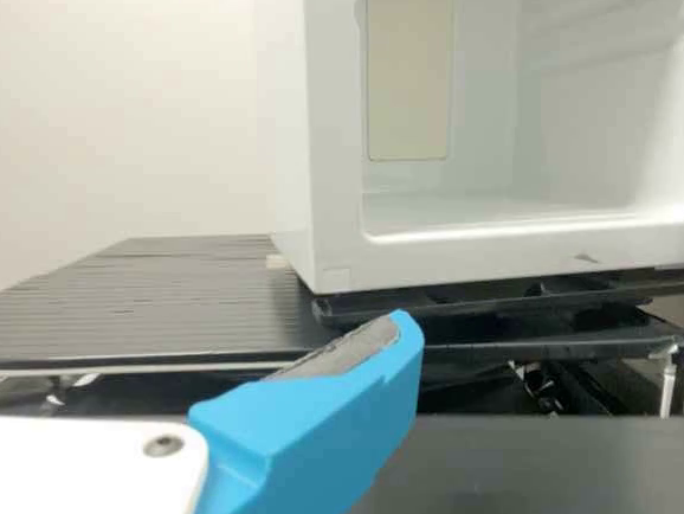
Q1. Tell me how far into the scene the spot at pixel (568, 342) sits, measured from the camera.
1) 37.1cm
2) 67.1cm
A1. 1) 37.1cm

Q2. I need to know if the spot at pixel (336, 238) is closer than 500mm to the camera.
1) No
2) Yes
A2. 2) Yes

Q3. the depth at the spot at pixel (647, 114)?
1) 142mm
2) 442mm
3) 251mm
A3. 2) 442mm

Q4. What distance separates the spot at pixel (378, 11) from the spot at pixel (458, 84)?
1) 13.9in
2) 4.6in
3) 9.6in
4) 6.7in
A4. 2) 4.6in

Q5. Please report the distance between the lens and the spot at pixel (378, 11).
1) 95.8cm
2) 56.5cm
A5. 2) 56.5cm

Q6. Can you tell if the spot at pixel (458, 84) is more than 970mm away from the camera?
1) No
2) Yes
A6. 1) No

